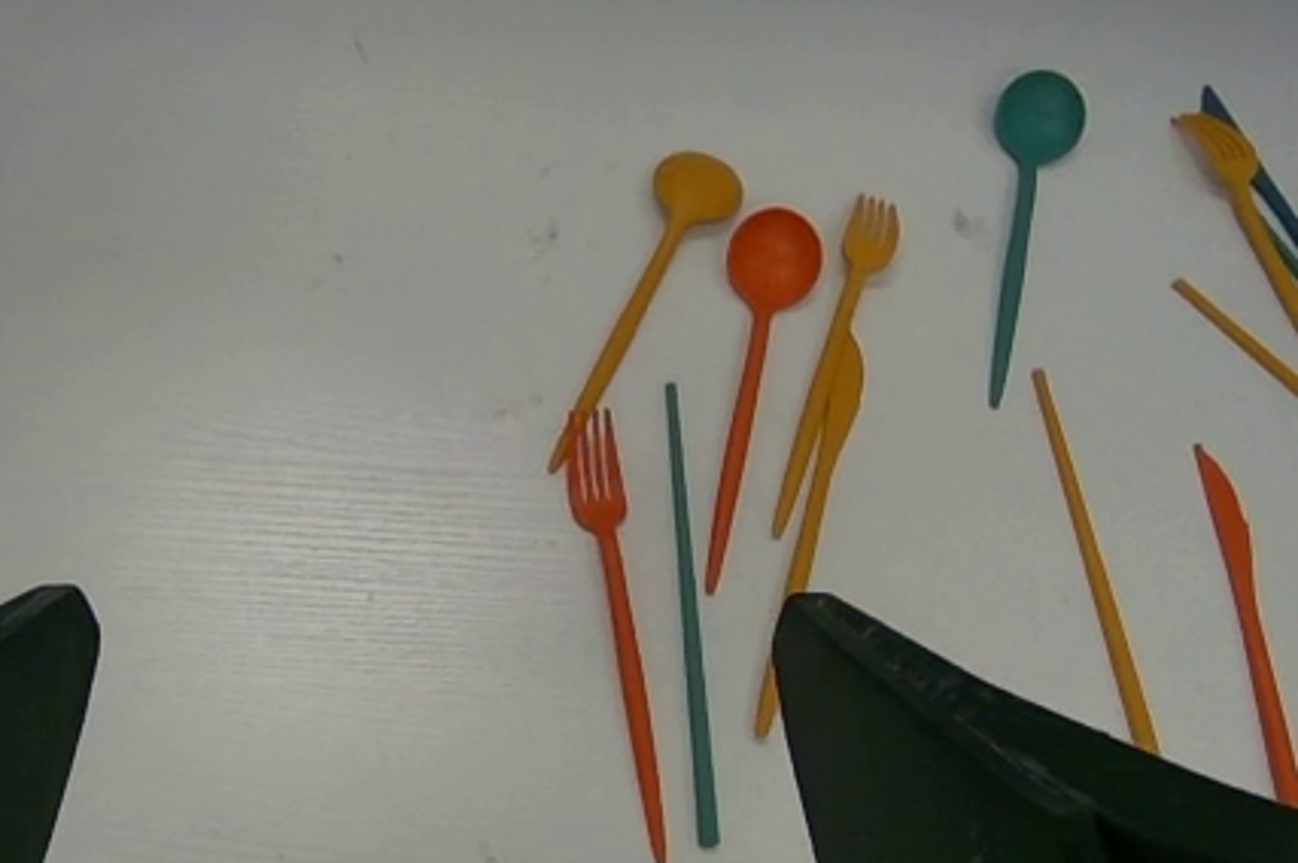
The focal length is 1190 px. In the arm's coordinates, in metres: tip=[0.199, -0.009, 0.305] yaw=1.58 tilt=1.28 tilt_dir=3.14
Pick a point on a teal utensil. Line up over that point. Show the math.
Teal utensil: at (676, 429)
Spot straight below the gripper: (418, 846)
Offset right in the picture: about 0.102 m
Offset up in the picture: about 0.166 m
Picture right, in the arm's axes = (cos(yaw), sin(yaw)) = (cos(1.58), sin(1.58)) = (-0.009, 1.000)
Picture up, in the arm's axes = (-sin(yaw), cos(yaw)) = (-1.000, -0.009)
Move = offset right * picture right + offset up * picture up = 0.102 * (-0.009, 1.000) + 0.166 * (-1.000, -0.009) = (-0.167, 0.101) m
Target = tip + move = (0.199, -0.009) + (-0.167, 0.101) = (0.032, 0.092) m
Length of the move = sqrt((-0.167)^2 + 0.101^2) = 0.195 m
Lined up before the move (within 0.02 m)? 0.195 >= 0.02, so no
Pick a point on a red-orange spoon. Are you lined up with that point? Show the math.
Red-orange spoon: at (776, 244)
Spot straight below the gripper: (418, 846)
Offset right in the picture: about 0.146 m
Offset up in the picture: about 0.249 m
Picture right, in the arm's axes = (cos(yaw), sin(yaw)) = (cos(1.58), sin(1.58)) = (-0.009, 1.000)
Picture up, in the arm's axes = (-sin(yaw), cos(yaw)) = (-1.000, -0.009)
Move = offset right * picture right + offset up * picture up = 0.146 * (-0.009, 1.000) + 0.249 * (-1.000, -0.009) = (-0.250, 0.144) m
Target = tip + move = (0.199, -0.009) + (-0.250, 0.144) = (-0.051, 0.135) m
Length of the move = sqrt((-0.250)^2 + 0.144^2) = 0.289 m
Lined up (within 0.02 m)? 0.289 >= 0.02, so no
